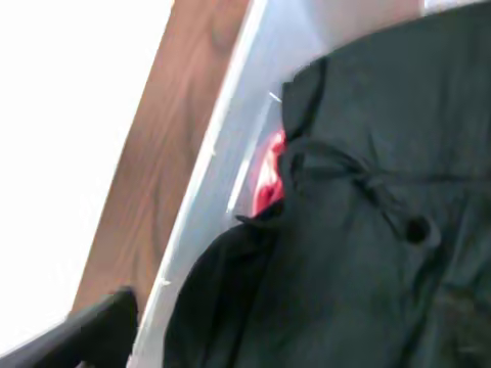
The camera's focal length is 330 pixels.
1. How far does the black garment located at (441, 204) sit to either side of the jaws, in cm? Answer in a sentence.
Compared with the fingertips, the black garment located at (441, 204) sits off to the side by 9.9 cm right.
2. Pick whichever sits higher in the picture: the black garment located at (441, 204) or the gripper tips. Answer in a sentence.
In the picture, the black garment located at (441, 204) appears higher than the gripper tips.
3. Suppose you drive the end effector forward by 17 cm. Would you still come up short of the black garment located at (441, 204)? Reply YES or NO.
NO
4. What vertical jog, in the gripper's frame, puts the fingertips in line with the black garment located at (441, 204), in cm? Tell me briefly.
You'd move 2.7 cm down.
